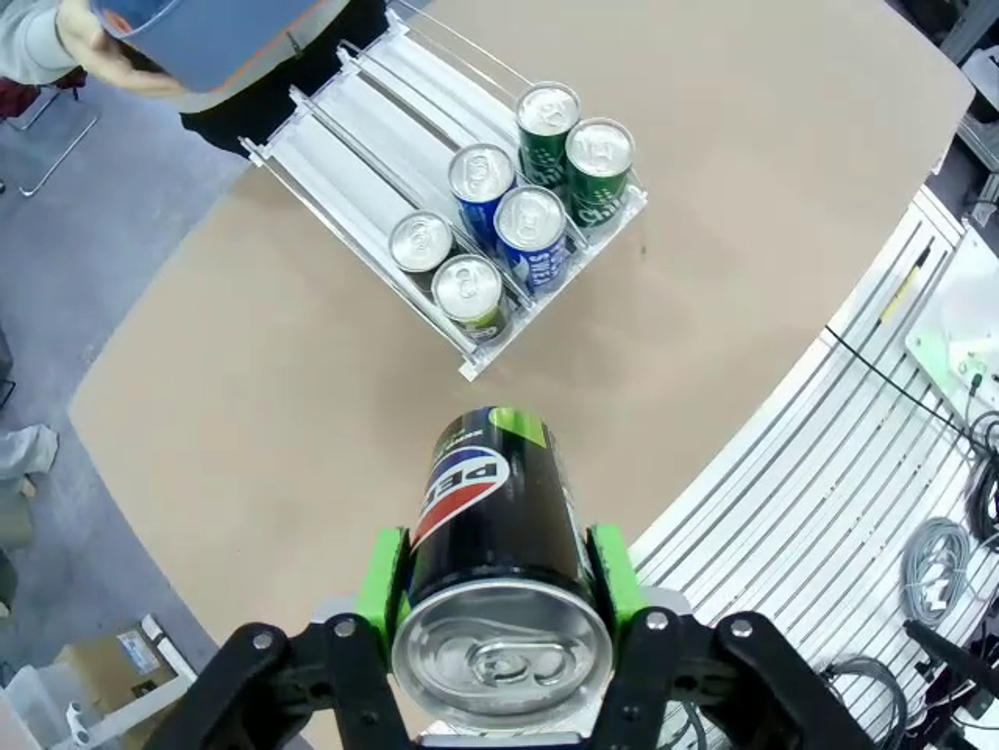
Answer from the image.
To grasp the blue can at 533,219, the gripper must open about 4.8 centimetres.
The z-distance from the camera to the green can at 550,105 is 40.8 centimetres.
